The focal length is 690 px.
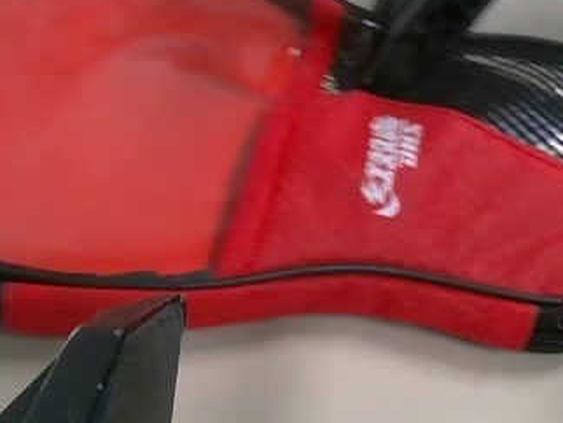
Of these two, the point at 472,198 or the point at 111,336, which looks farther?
the point at 472,198

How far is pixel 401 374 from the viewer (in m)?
0.19

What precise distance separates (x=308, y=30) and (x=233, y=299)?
11.7 centimetres

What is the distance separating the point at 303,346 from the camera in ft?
0.64

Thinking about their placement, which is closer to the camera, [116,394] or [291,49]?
[116,394]

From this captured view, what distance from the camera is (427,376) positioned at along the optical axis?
19.2 centimetres

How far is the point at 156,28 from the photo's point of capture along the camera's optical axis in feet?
0.84

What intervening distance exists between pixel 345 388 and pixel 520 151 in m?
0.10

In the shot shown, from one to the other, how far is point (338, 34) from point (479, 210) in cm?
8.6

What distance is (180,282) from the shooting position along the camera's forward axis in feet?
0.61

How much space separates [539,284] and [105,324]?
0.496 ft

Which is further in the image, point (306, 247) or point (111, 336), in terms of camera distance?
point (306, 247)

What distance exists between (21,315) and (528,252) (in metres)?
0.14

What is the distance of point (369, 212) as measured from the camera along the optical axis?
208 mm

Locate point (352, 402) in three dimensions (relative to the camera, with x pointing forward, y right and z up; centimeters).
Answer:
(18.5, 1.9, -5.2)

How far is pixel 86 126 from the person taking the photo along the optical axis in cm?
22.5

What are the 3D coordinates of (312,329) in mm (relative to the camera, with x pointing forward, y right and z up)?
(199, 9, -34)

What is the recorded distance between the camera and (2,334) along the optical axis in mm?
188

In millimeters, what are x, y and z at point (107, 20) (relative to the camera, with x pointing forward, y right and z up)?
(257, -62, 68)

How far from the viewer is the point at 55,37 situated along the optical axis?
24.7cm
